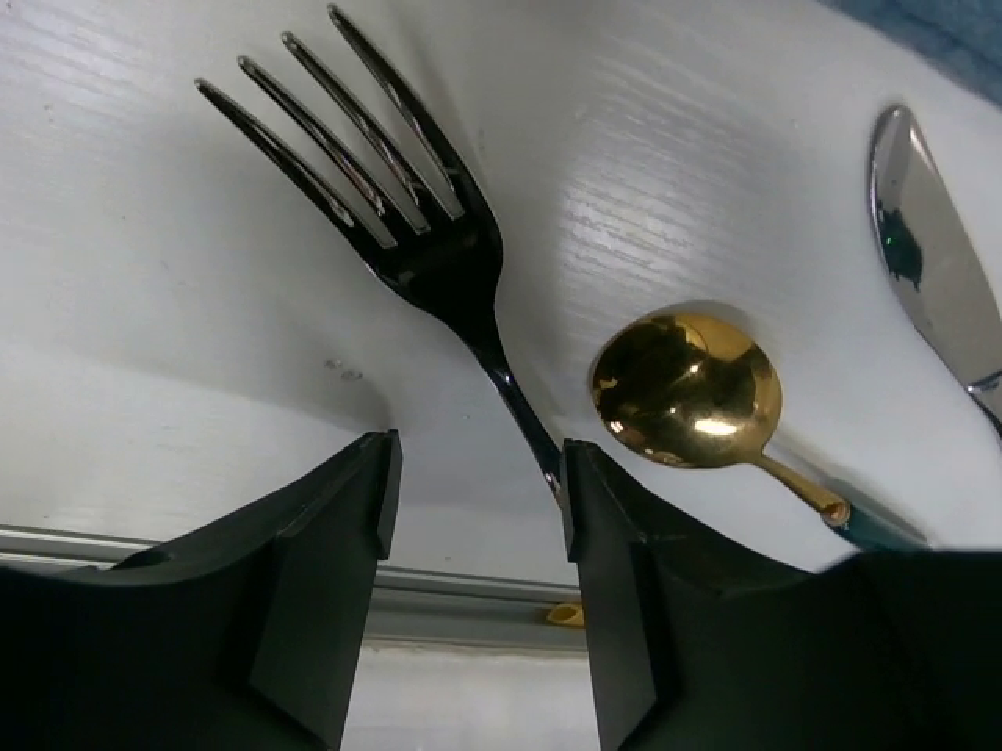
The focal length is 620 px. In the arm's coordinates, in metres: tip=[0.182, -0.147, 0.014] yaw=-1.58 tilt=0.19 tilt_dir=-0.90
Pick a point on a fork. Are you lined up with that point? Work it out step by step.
Fork: at (440, 262)
Where the gripper would land: (472, 426)
Gap right in the picture ~ -0.004 m
Gap up in the picture ~ 0.049 m
Picture right, in the arm's axes = (cos(yaw), sin(yaw)) = (cos(-1.58), sin(-1.58)) = (-0.009, -1.000)
Picture up, in the arm's axes = (-sin(yaw), cos(yaw)) = (1.000, -0.009)
Move = gap right * picture right + gap up * picture up = -0.004 * (-0.009, -1.000) + 0.049 * (1.000, -0.009) = (0.049, 0.004) m
Target = tip + move = (0.182, -0.147) + (0.049, 0.004) = (0.231, -0.143) m
Length of the move = sqrt(0.049**2 + 0.004**2) = 0.049 m
Lined up (within 0.02 m)? 0.049 >= 0.02, so no
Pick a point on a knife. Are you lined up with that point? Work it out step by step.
Knife: at (937, 277)
Where the gripper would land: (472, 426)
Gap right in the picture ~ 0.105 m
Gap up in the picture ~ 0.039 m
Picture right, in the arm's axes = (cos(yaw), sin(yaw)) = (cos(-1.58), sin(-1.58)) = (-0.009, -1.000)
Picture up, in the arm's axes = (-sin(yaw), cos(yaw)) = (1.000, -0.009)
Move = gap right * picture right + gap up * picture up = 0.105 * (-0.009, -1.000) + 0.039 * (1.000, -0.009) = (0.038, -0.105) m
Target = tip + move = (0.182, -0.147) + (0.038, -0.105) = (0.220, -0.252) m
Length of the move = sqrt(0.038**2 + (-0.105)**2) = 0.112 m
Lined up (within 0.02 m)? 0.112 >= 0.02, so no
